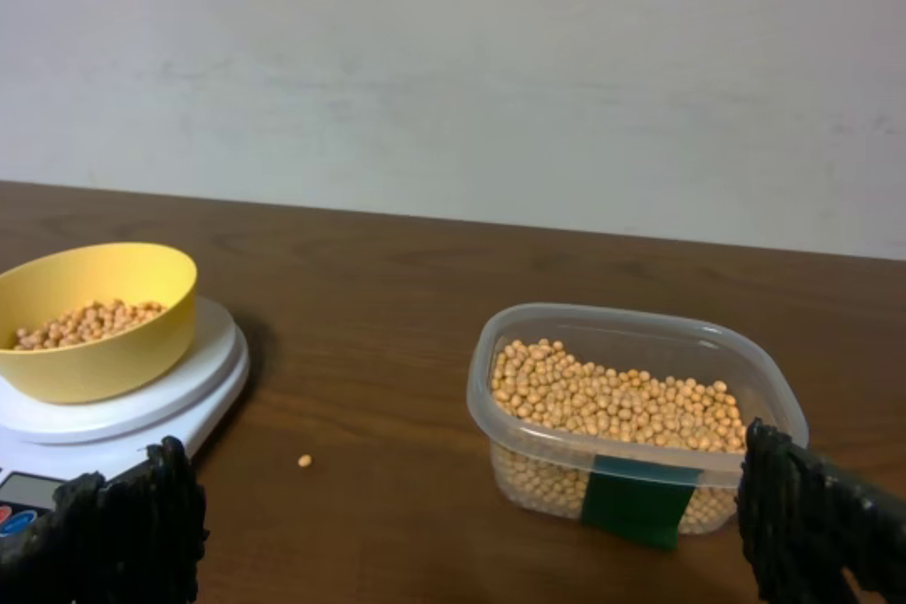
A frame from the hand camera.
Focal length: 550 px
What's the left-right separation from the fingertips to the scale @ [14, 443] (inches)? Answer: The side offset from the fingertips to the scale @ [14, 443] works out to 9.4 in to the left.
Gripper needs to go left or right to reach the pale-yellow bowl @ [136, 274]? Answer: To reach the pale-yellow bowl @ [136, 274], the hand has to go left.
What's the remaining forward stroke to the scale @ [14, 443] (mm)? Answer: For the fingertips to be even with the scale @ [14, 443], the arm must advance 158 mm.
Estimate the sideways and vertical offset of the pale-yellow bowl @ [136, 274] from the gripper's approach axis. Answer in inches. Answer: The in-plane displacement from the gripper axis to the pale-yellow bowl @ [136, 274] amounts to 8.3 in to the left and 2.4 in down.
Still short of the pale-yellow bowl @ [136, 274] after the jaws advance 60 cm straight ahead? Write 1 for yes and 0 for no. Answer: 0
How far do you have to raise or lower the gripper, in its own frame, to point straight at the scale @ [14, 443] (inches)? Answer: For the arm to point straight at the scale @ [14, 443], its up/down shift in the tool frame is 4.7 in down.
